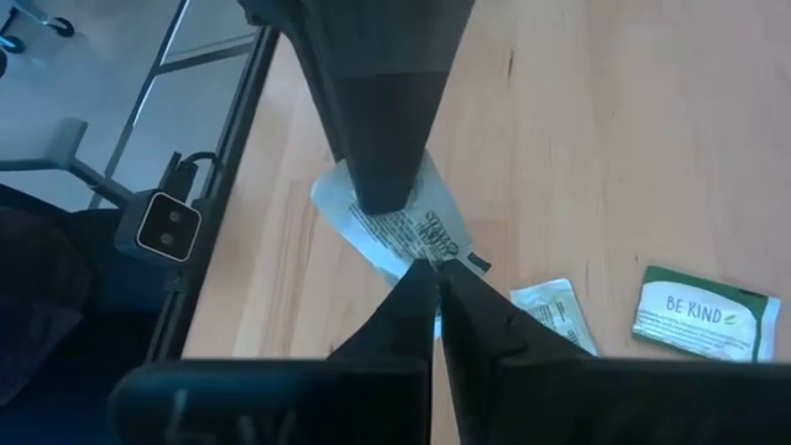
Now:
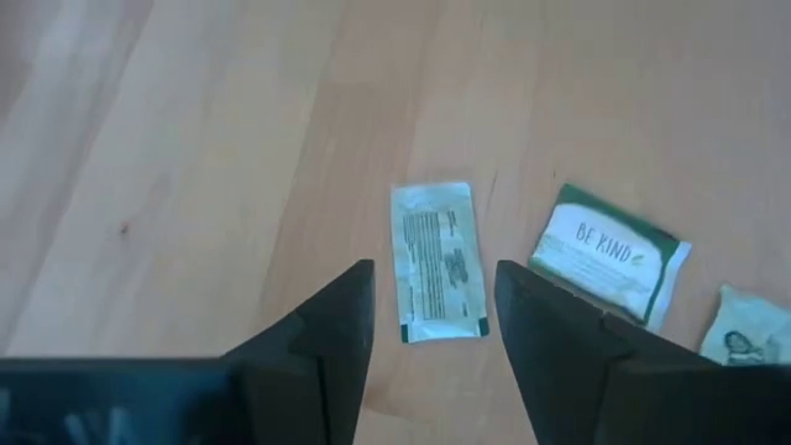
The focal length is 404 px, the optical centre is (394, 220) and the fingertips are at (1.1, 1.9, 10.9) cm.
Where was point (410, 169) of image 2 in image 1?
[520, 275]
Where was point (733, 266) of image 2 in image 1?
out of view
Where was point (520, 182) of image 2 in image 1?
[609, 270]
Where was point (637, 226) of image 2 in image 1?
[722, 292]
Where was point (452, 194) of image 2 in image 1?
[557, 289]
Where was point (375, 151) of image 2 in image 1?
[491, 266]
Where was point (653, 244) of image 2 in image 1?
[742, 304]
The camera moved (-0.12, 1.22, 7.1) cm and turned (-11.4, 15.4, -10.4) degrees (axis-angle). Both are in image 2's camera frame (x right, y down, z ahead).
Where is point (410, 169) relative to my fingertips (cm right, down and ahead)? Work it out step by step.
Match in image 1: (520, 275)
Lens distortion: small
Without the rotation = (520, 275) rotated by (11.4, -15.4, 10.4) degrees = (403, 205)
Disparity in y = 205 - 169 = 36 px
Pixels from centre = 205 - 220 = -15 px
Depth = (focal length · move down - pixels from centre · move ahead) / disparity = (404 · 1.22 - (-15) · 7.1) / 36 = (492.88 - (-106.5)) / 36 = 599.38 / 36 = 16.6 cm
Right of the camera = (x - centre x) · depth / focal length = (410 - 394) · 16.6 / 404 = 0.7 cm
Down from the camera = (y - centre y) · depth / focal length = (169 - 220) · 16.6 / 404 = -2.1 cm
From the fingertips = (right, down, depth) - fingertips = (0.7, -2.1, 16.6) - (1.1, 1.9, 10.9) = (-0.4, -4.0, 5.7) cm
Is that point where the fingertips would close? no
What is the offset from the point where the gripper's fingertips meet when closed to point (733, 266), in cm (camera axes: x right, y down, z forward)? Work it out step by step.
Match in image 1: out of view, so can't triangulate
Depth by eye ≈ 15.3 cm
Right of the camera ≈ 13.0 cm
Down from the camera ≈ 1.8 cm
From the fingertips = (right, down, depth) - fingertips = (13.0, 1.8, 15.3) - (1.1, 1.9, 10.9) = (11.9, -0.1, 4.4) cm
Is that point where the fingertips would close? no
